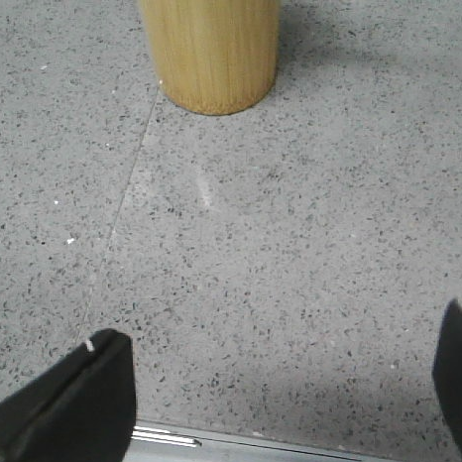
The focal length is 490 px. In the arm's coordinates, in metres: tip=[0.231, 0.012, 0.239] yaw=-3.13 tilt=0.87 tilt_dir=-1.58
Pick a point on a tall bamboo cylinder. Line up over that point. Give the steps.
Tall bamboo cylinder: pixel (212, 47)
Spot straight below the gripper: (281, 430)
Error right in the picture ≈ -0.033 m
Error up in the picture ≈ 0.185 m
Picture right, in the arm's axes = (cos(yaw), sin(yaw)) = (cos(-3.13), sin(-3.13)) = (-1.000, -0.012)
Picture up, in the arm's axes = (-sin(yaw), cos(yaw)) = (0.012, -1.000)
Move = error right × picture right + error up × picture up = -0.033 × (-1.000, -0.012) + 0.185 × (0.012, -1.000) = (0.035, -0.185) m
Goal = tip + move = (0.231, 0.012) + (0.035, -0.185) = (0.266, -0.173) m
Distance to move = √(0.035² + (-0.185)²) = 0.188 m
Lined up already (within 0.02 m)? 0.188 ≥ 0.02, so no
